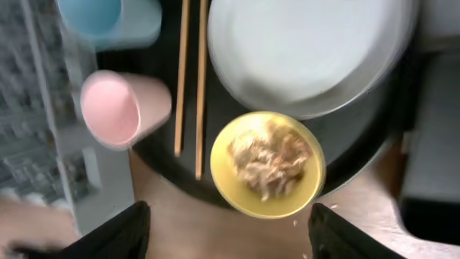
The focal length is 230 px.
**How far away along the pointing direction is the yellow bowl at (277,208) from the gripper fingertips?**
12.1 centimetres.

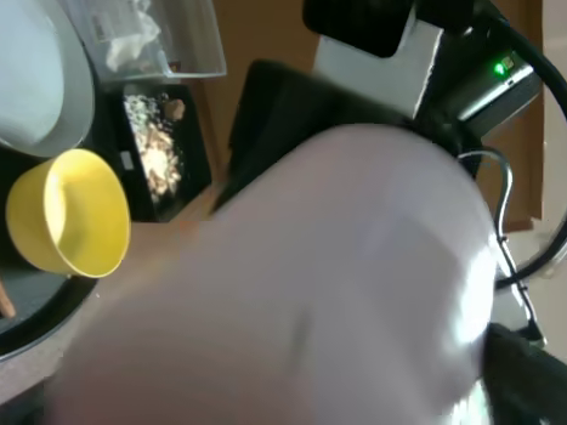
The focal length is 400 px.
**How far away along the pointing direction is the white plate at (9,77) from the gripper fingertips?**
29.2 centimetres.

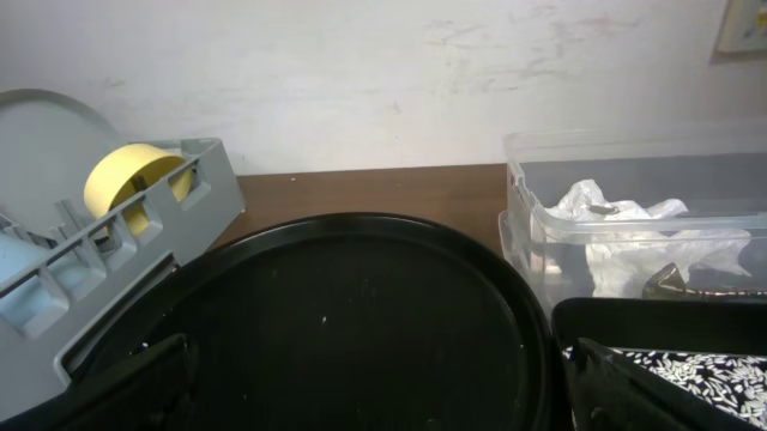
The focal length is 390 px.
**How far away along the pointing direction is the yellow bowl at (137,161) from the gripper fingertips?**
31.6 centimetres.

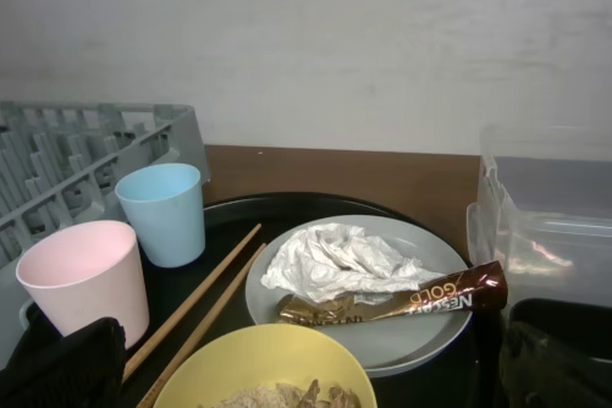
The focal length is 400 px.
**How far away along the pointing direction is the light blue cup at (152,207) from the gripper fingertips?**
22.6 centimetres.

